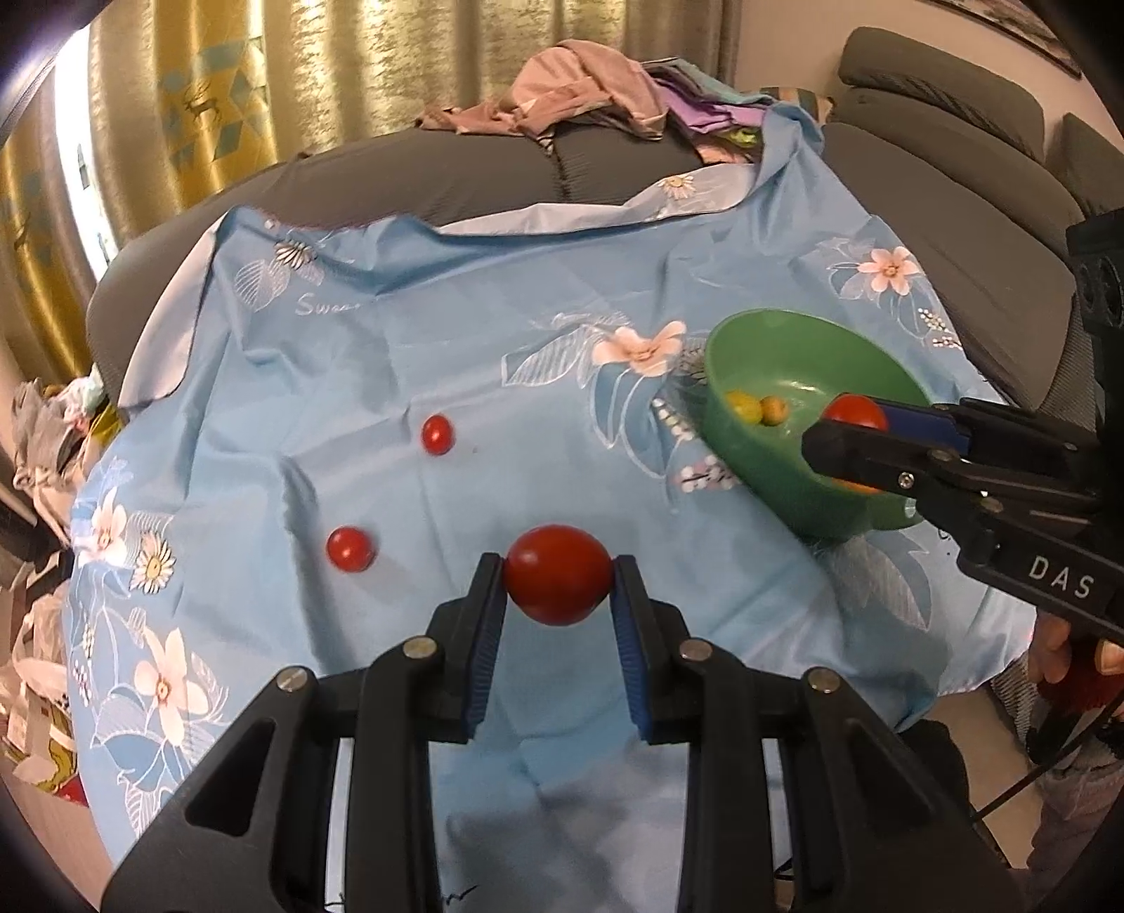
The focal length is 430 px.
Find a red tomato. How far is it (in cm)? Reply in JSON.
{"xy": [556, 569], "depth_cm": 10.7}
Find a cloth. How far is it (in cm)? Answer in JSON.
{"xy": [325, 343], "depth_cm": 40.4}
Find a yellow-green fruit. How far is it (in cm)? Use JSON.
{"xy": [774, 410], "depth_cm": 32.9}
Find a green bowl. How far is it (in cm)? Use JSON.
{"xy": [801, 359], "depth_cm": 35.1}
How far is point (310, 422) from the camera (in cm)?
30.9
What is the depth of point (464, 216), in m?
0.516
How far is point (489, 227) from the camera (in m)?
0.520
